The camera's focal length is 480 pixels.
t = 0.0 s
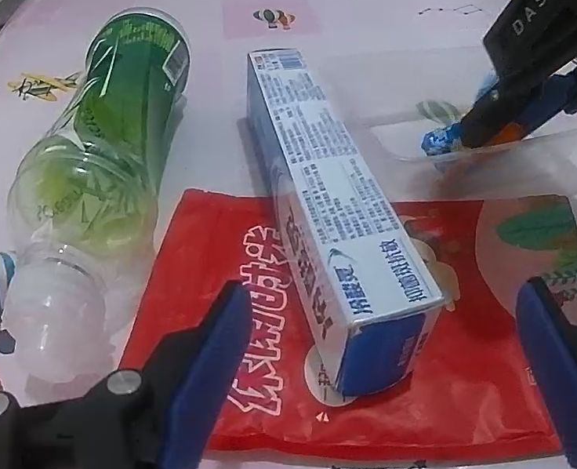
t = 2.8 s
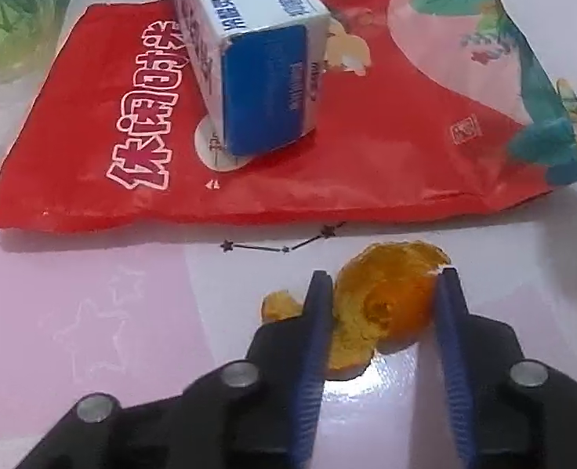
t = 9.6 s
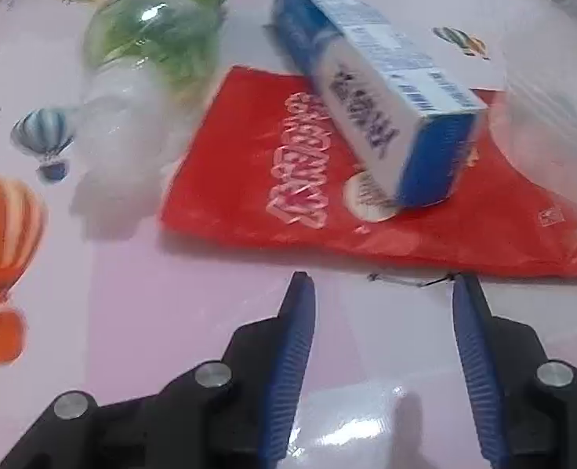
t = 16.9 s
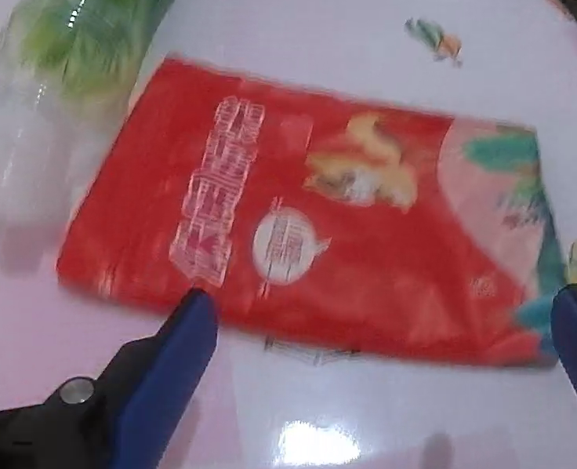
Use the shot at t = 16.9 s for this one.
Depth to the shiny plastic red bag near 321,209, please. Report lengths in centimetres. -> 20.4 cm.
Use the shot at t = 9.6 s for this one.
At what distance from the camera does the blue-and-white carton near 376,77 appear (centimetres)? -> The blue-and-white carton near 376,77 sits about 18.4 cm away.
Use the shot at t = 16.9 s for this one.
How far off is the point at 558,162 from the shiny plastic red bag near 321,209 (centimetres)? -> 16.4 cm or so.
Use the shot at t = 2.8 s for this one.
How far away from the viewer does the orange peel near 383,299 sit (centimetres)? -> Somewhere near 12.6 cm.
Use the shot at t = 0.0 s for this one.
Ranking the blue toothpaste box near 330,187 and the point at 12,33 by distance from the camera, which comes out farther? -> The point at 12,33, by depth.
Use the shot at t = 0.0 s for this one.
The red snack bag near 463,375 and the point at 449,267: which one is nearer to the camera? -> The red snack bag near 463,375, by the look of it.
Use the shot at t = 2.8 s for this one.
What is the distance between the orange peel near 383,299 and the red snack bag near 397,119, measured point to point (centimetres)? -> Straight line: 7.2 cm.
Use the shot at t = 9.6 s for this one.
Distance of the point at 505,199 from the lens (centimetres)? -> 20.4 cm from the camera.
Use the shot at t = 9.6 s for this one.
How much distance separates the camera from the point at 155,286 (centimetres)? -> 17.1 cm, roughly.
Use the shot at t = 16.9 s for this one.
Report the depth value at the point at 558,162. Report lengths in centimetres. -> 26.1 cm or so.
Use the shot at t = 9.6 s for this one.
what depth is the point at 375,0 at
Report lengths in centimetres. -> 38.4 cm.
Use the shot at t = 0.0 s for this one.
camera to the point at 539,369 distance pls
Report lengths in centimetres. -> 9.5 cm.
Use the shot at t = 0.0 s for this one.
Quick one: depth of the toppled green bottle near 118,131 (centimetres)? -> The toppled green bottle near 118,131 sits about 19.8 cm away.
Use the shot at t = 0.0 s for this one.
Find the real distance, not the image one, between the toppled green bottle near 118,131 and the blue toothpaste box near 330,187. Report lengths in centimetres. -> My estimate is 9.5 cm.
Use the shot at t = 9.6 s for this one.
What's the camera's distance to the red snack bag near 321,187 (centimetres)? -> 20.2 cm.
